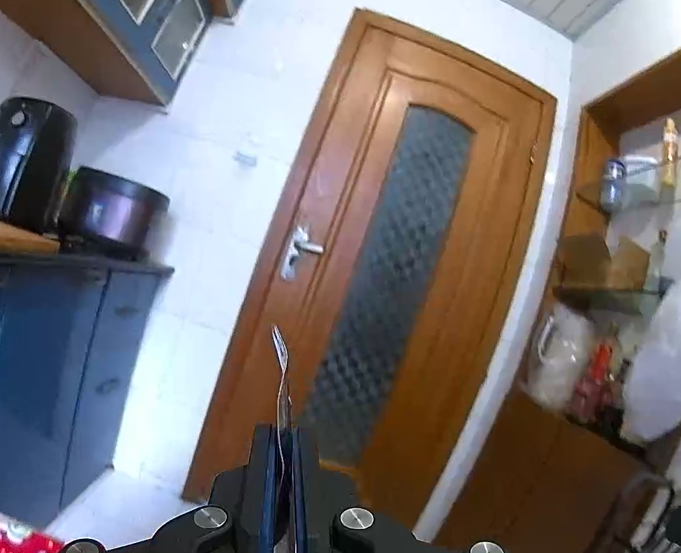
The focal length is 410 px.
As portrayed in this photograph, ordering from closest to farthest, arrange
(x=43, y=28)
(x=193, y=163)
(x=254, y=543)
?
(x=254, y=543) → (x=43, y=28) → (x=193, y=163)

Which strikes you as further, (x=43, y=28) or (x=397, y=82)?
(x=397, y=82)

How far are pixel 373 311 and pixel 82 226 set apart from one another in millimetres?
935

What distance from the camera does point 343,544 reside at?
70 millimetres

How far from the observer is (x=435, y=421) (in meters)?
1.379

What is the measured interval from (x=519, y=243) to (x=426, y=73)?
0.707m

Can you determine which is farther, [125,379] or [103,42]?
[125,379]

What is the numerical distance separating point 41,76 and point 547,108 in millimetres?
1811

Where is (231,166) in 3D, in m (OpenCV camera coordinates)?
(-0.355, -0.375, 1.333)

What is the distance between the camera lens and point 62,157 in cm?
76.7

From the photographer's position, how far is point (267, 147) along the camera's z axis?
134.6 centimetres

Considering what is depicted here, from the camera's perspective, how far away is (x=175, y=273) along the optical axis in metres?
1.305

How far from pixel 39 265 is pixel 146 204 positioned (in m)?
0.500

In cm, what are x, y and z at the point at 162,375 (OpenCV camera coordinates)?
(-60.3, 32.9, 129.1)

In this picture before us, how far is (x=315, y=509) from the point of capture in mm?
78

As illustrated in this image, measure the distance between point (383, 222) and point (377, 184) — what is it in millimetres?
130

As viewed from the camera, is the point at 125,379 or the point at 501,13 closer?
the point at 125,379

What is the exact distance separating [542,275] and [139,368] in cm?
144.5

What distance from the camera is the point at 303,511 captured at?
7.8 cm

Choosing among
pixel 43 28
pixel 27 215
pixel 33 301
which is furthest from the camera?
pixel 43 28

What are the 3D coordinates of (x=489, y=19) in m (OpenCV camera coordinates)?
(0.667, -1.121, 1.466)

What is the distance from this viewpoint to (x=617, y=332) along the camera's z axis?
990mm

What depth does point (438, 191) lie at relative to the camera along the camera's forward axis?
1408mm
